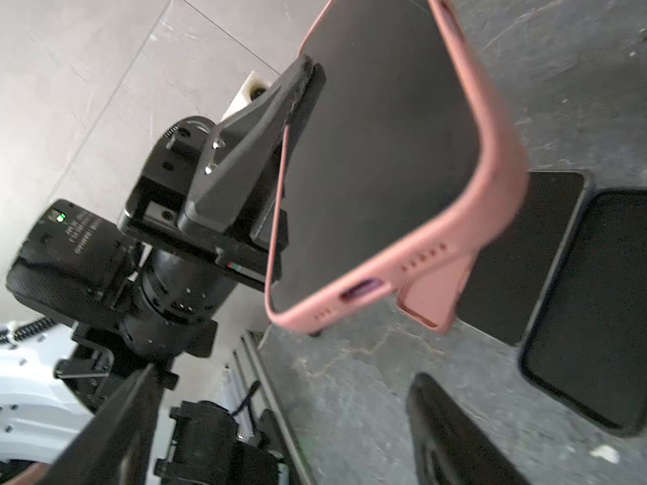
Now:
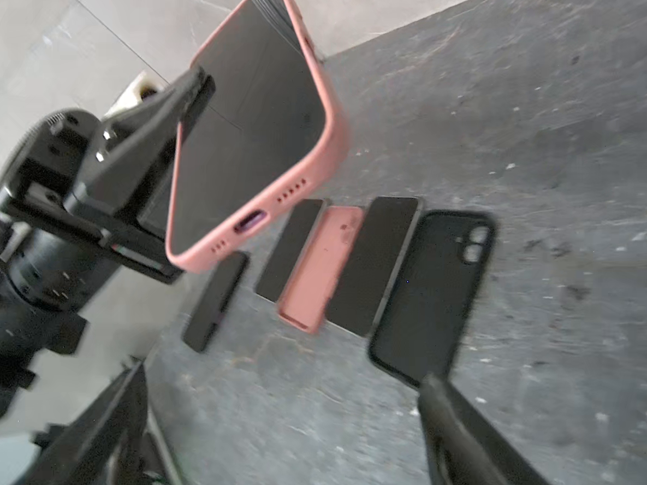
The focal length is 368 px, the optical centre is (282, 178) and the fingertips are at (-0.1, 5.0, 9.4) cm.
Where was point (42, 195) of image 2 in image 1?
[158, 214]
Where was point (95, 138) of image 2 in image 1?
[205, 150]
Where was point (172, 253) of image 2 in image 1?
[270, 310]
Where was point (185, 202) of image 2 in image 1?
[292, 232]
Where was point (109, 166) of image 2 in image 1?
[216, 181]
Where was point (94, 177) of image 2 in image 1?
[203, 194]
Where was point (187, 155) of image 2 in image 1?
[294, 167]
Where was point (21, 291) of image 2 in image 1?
[153, 304]
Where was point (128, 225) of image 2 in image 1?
[240, 242]
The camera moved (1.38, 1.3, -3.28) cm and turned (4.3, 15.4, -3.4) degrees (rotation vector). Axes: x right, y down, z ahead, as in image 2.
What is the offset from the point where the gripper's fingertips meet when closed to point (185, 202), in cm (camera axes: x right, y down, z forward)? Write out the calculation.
In image 1: (292, 232)
Lens distortion: small
With the camera's turn undone = (292, 232) rotated by (-4.3, -15.4, 3.4) degrees = (186, 260)
Parallax in y = 260 − 202 = 58 px
Pixels from centre = 260 − 178 = 82 px
Depth = (focal length × move down − pixels from centre × move ahead) / parallax = (368 × 1.3 − 82 × (-3.28)) / 58 = (478.4 − (-268.96)) / 58 = 747.36 / 58 = 12.9 cm
Right of the camera = (x − centre x) × depth / focal length = (185 − 282) × 12.9 / 368 = -3.4 cm
Down from the camera = (y − centre y) × depth / focal length = (202 − 178) × 12.9 / 368 = 0.8 cm
From the fingertips = (right, down, depth) − fingertips = (-3.4, 0.8, 12.9) − (-0.1, 5.0, 9.4) = (-3.3, -4.2, 3.5) cm
Would closing now pinch that exact spot? no
